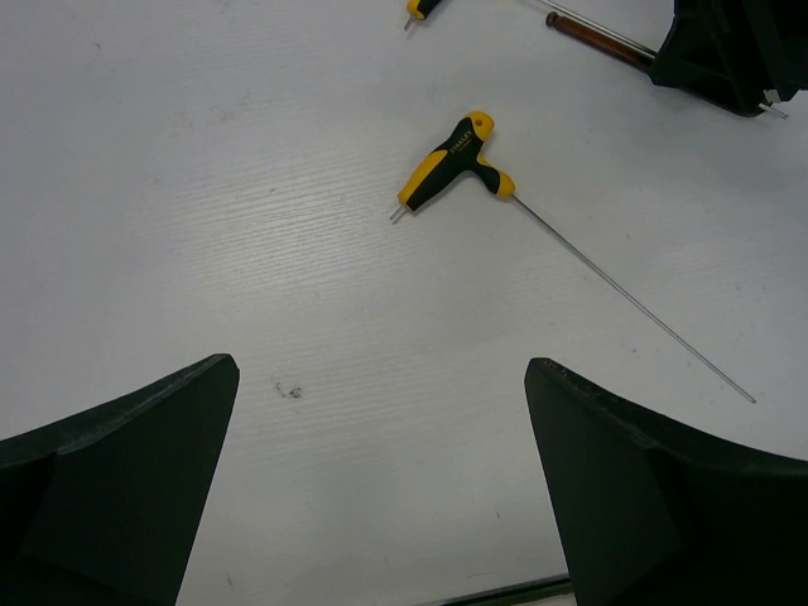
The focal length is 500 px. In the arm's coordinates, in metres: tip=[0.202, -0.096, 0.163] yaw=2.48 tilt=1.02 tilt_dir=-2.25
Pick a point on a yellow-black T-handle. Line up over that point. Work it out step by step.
Yellow-black T-handle: at (456, 157)
Spot straight below the gripper: (385, 372)
Error right in the picture ≈ 0.043 m
Error up in the picture ≈ 0.131 m
Picture right, in the arm's axes = (cos(yaw), sin(yaw)) = (cos(2.48), sin(2.48)) = (-0.789, 0.614)
Picture up, in the arm's axes = (-sin(yaw), cos(yaw)) = (-0.614, -0.789)
Move = error right * picture right + error up * picture up = 0.043 * (-0.789, 0.614) + 0.131 * (-0.614, -0.789) = (-0.114, -0.077) m
New position = tip + move = (0.202, -0.096) + (-0.114, -0.077) = (0.088, -0.173) m
Distance to move = sqrt((-0.114)^2 + (-0.077)^2) = 0.138 m
Lined up before the move (within 0.02 m)? 0.138 >= 0.02, so no
